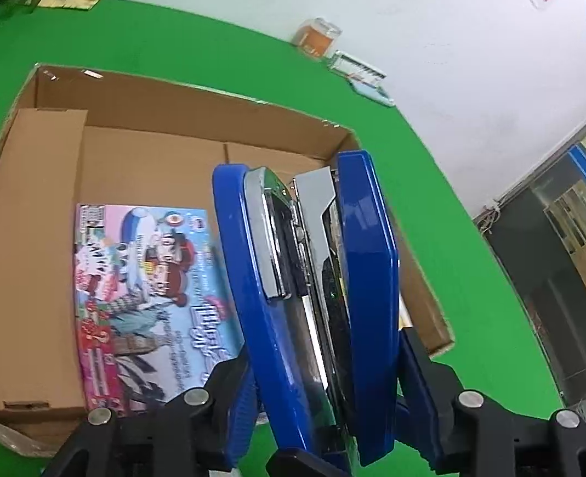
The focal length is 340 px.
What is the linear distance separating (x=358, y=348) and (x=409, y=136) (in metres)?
0.87

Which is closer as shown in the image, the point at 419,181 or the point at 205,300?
the point at 205,300

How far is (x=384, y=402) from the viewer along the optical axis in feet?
0.32

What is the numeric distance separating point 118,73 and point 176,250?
206mm

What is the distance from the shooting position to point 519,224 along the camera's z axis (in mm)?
2045

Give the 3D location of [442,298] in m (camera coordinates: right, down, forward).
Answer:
(0.236, 0.096, 0.496)

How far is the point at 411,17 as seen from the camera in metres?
0.82

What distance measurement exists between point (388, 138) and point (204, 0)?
23.05 inches

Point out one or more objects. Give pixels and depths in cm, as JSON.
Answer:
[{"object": "open brown cardboard box", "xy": [156, 138], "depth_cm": 38.0}, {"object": "colourful cartoon-printed flat pack", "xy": [151, 297], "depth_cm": 24.0}]

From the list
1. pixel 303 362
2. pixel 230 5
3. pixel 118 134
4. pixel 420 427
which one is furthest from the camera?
pixel 230 5

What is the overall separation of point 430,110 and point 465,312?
38.67 inches

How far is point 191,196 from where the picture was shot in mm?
365

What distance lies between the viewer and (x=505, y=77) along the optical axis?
43.28 inches

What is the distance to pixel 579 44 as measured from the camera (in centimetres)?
93.9

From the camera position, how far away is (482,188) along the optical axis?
6.220ft

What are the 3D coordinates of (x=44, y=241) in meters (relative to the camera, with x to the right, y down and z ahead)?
(-0.172, 0.002, 0.186)

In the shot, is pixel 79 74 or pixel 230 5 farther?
pixel 230 5

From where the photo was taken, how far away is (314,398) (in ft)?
0.33
